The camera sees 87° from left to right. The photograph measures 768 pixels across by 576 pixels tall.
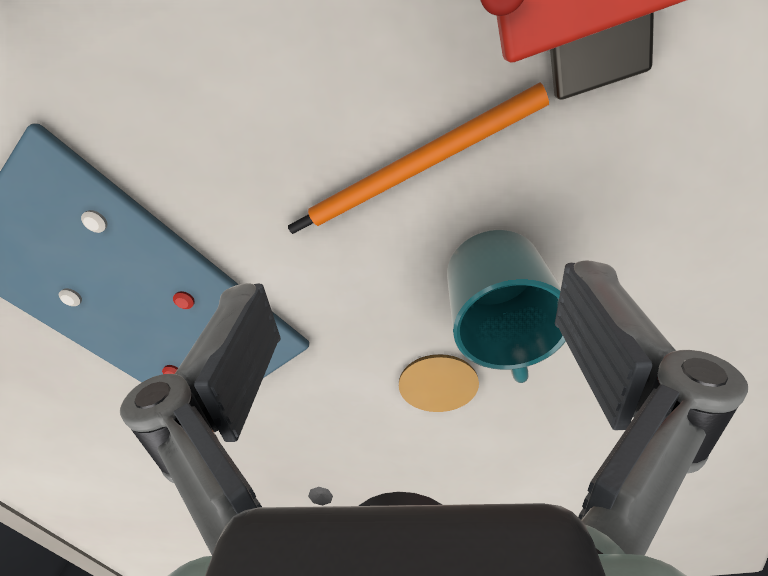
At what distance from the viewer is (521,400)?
38.7cm

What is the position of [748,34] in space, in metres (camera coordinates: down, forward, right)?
(-0.136, 0.215, 0.195)

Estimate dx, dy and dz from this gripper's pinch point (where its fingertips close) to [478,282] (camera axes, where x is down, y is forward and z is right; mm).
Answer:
(-8, 102, 47)

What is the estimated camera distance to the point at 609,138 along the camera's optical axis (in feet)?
0.812

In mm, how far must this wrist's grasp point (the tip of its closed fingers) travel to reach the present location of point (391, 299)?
188

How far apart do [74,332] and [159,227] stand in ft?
0.479

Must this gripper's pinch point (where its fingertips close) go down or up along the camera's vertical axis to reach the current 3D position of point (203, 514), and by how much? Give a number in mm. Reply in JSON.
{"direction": "down", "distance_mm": 39}

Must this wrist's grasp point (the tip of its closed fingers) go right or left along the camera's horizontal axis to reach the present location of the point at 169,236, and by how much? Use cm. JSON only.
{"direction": "left", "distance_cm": 16.4}

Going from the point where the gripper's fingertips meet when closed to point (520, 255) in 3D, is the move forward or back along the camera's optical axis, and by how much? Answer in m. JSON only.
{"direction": "forward", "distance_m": 0.114}

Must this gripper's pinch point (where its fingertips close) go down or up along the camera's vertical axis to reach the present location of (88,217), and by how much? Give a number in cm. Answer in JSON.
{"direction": "up", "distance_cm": 5.3}

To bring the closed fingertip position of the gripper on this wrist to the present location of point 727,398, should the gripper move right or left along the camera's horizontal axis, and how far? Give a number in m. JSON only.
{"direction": "right", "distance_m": 0.058}

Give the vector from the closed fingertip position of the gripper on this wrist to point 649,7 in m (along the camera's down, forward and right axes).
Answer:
(-0.104, 0.006, 0.084)

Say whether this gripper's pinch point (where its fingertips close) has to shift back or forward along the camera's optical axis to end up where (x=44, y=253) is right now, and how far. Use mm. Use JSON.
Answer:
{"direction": "forward", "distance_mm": 164}

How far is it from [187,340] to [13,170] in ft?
0.540

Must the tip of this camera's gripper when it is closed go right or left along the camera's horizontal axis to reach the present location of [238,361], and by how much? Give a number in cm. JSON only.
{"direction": "left", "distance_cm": 5.0}

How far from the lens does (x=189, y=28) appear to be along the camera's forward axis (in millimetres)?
223

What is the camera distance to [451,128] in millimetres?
248

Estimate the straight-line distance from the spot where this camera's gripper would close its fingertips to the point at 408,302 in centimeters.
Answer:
18.9

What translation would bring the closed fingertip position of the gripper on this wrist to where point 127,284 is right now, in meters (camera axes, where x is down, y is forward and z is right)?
(-0.007, 0.177, -0.209)

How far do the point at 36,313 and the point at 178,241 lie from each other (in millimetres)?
155
